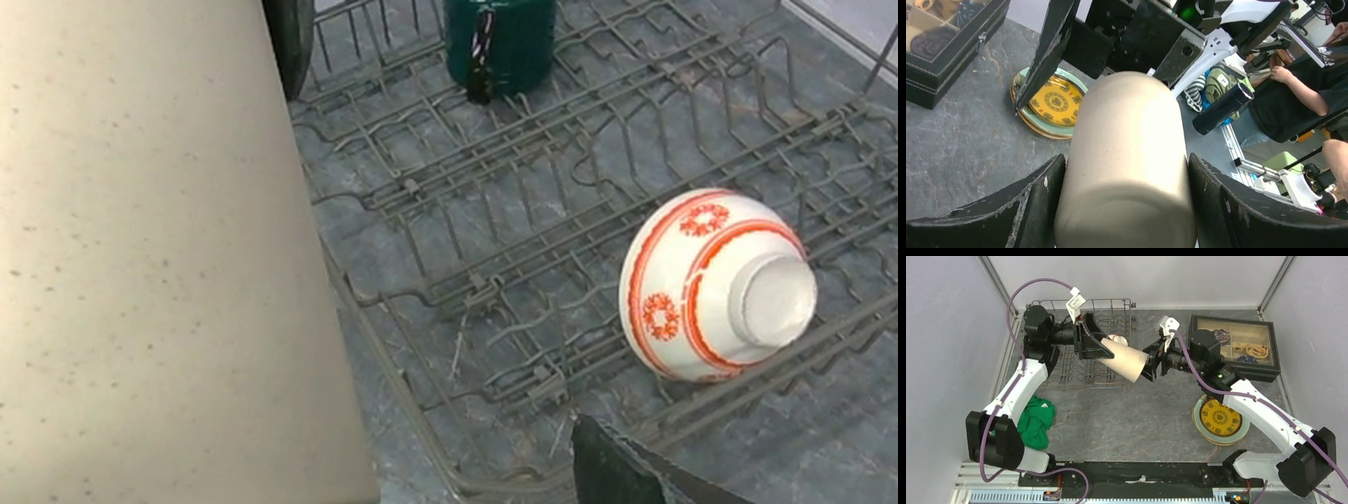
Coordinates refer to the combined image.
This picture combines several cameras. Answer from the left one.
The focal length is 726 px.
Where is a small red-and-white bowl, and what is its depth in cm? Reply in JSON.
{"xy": [716, 283], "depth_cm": 37.2}
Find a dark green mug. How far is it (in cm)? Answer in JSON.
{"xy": [495, 13], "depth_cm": 51.8}
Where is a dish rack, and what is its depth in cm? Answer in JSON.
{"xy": [559, 168], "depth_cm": 54.8}
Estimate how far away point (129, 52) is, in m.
0.09
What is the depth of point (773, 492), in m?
0.41
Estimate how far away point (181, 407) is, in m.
0.08
